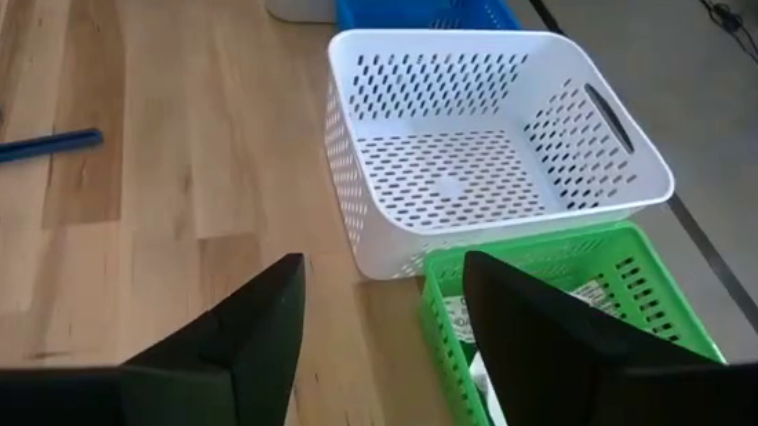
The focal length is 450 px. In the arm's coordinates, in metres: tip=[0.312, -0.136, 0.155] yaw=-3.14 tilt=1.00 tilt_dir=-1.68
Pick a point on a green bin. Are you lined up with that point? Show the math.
Green bin: at (645, 283)
Spot straight below the gripper: (312, 403)
Offset right in the image ≈ 0.199 m
Offset up in the image ≈ 0.069 m
Image right, in the arm's axes = (cos(yaw), sin(yaw)) = (cos(-3.14), sin(-3.14)) = (-1.000, -0.002)
Image up, in the arm's axes = (-sin(yaw), cos(yaw)) = (0.002, -1.000)
Move = offset right × image right + offset up × image up = 0.199 × (-1.000, -0.002) + 0.069 × (0.002, -1.000) = (-0.199, -0.069) m
New position = tip + move = (0.312, -0.136) + (-0.199, -0.069) = (0.113, -0.205) m
Length of the move = √((-0.199)² + (-0.069)²) = 0.211 m
Lined up (within 0.02 m)? 0.211 ≥ 0.02, so no
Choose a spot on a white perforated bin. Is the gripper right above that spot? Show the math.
White perforated bin: at (485, 150)
Spot straight below the gripper: (312, 403)
Offset right in the image ≈ 0.130 m
Offset up in the image ≈ 0.195 m
Image right, in the arm's axes = (cos(yaw), sin(yaw)) = (cos(-3.14), sin(-3.14)) = (-1.000, -0.002)
Image up, in the arm's axes = (-sin(yaw), cos(yaw)) = (0.002, -1.000)
Move = offset right × image right + offset up × image up = 0.130 × (-1.000, -0.002) + 0.195 × (0.002, -1.000) = (-0.130, -0.195) m
New position = tip + move = (0.312, -0.136) + (-0.130, -0.195) = (0.182, -0.331) m
Length of the move = √((-0.130)² + (-0.195)²) = 0.234 m
Lined up (within 0.02 m)? 0.234 ≥ 0.02, so no
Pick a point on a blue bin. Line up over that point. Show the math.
Blue bin: at (416, 2)
Spot straight below the gripper: (312, 403)
Offset right in the image ≈ 0.072 m
Offset up in the image ≈ 0.332 m
Image right, in the arm's axes = (cos(yaw), sin(yaw)) = (cos(-3.14), sin(-3.14)) = (-1.000, -0.002)
Image up, in the arm's axes = (-sin(yaw), cos(yaw)) = (0.002, -1.000)
Move = offset right × image right + offset up × image up = 0.072 × (-1.000, -0.002) + 0.332 × (0.002, -1.000) = (-0.071, -0.332) m
New position = tip + move = (0.312, -0.136) + (-0.071, -0.332) = (0.241, -0.468) m
Length of the move = √((-0.071)² + (-0.332)²) = 0.340 m
Lined up already (within 0.02 m)? 0.340 ≥ 0.02, so no
